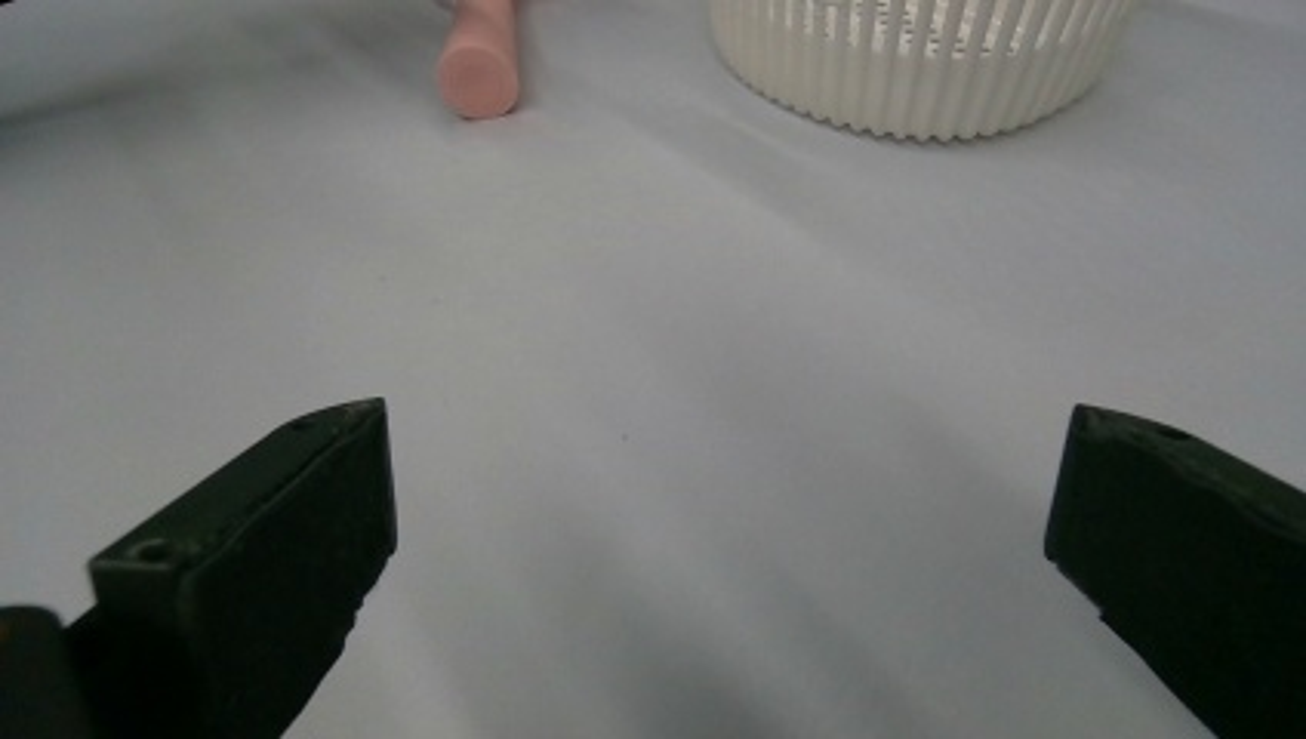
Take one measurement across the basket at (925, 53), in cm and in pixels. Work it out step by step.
Real size ≈ 12.2 cm
Opposite edges: (731, 70), (1101, 70)
Apparent size = 1101 - 731 = 370 px
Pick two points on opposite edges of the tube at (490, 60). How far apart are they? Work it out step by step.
Real size ≈ 2.8 cm
Opposite edges: (442, 60), (519, 60)
Apparent size = 519 - 442 = 77 px
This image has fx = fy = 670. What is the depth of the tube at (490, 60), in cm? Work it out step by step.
Distance = focal length × real size / apparent size = 670 × 2.8 / 77 = 24.4 cm
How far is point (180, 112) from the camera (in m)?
0.30
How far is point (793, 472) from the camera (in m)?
0.16
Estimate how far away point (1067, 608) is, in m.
0.13
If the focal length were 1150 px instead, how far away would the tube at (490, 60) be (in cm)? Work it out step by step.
Distance = focal length × real size / apparent size = 1150 × 2.8 / 77 = 41.8 cm
